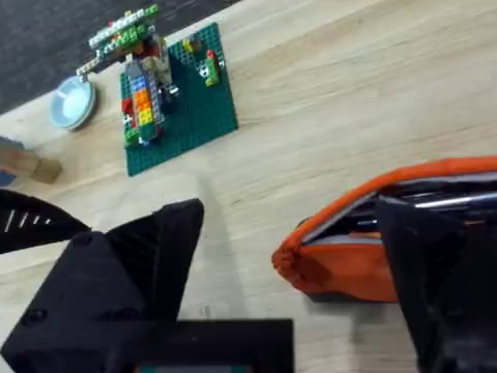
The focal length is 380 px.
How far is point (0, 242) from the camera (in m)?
0.24
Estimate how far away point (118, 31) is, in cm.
40.2
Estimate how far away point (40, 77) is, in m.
2.01
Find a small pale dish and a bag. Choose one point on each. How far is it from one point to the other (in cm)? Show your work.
Small pale dish: at (72, 104), depth ≈ 54.9 cm
Bag: at (349, 271), depth ≈ 26.7 cm
Gap across the image ≈ 39.5 cm
Depth gap = 54.9 − 26.7 = 28.2 cm
Distance = √(gap across the image² + depth gap²) = √(39.5² + 28.2²) = 48.5 cm
